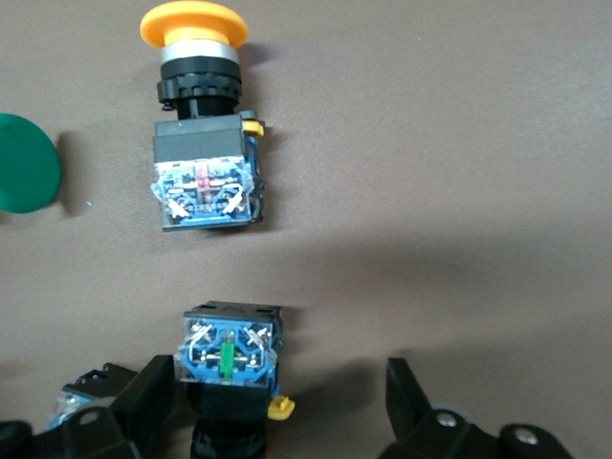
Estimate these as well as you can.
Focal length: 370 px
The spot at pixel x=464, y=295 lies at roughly 157 mm from the camera.
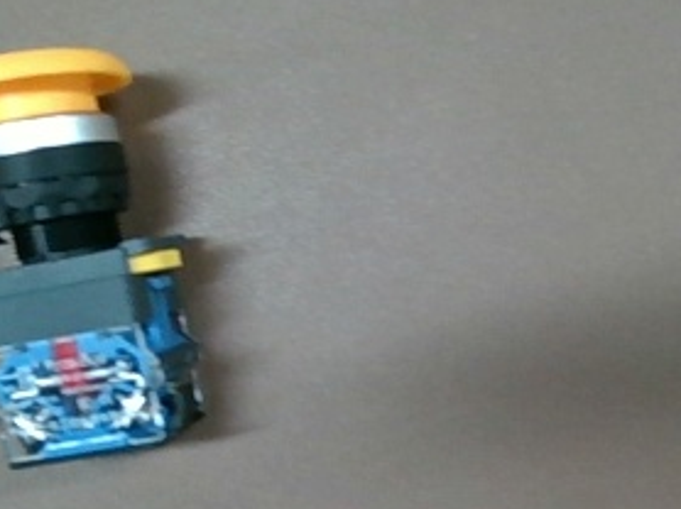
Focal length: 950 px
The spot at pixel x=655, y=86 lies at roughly 199 mm from the camera.
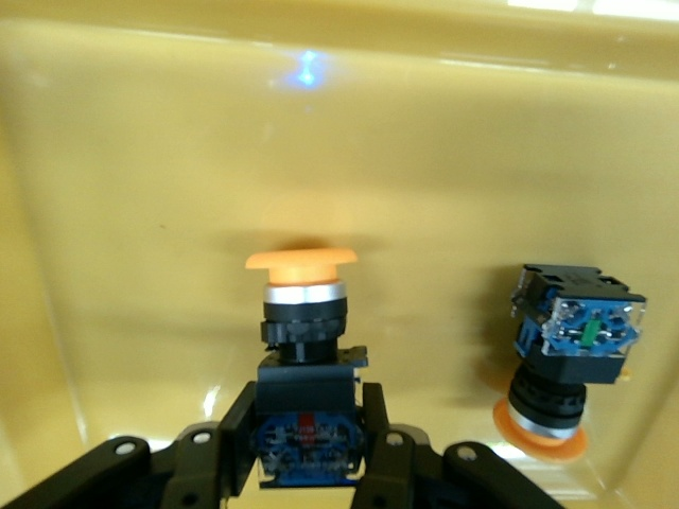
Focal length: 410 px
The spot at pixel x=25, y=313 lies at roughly 163 mm from the camera.
